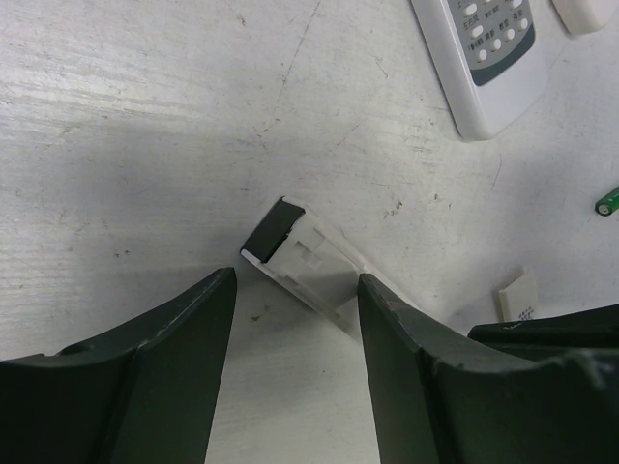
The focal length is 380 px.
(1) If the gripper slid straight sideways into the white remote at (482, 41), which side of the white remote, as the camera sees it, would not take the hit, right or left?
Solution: right
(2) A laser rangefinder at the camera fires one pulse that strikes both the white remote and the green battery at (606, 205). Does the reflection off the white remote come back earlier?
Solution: yes
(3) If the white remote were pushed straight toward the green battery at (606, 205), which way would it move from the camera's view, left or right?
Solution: right
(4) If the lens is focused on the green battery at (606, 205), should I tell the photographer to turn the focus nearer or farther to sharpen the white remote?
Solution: nearer
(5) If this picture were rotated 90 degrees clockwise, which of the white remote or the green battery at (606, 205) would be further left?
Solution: the green battery
